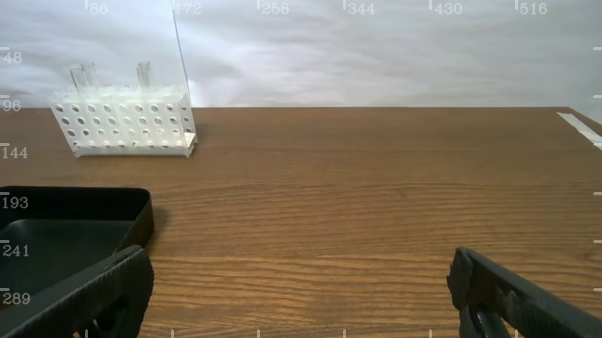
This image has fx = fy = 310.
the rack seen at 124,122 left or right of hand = left
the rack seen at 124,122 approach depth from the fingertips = 31.8 cm
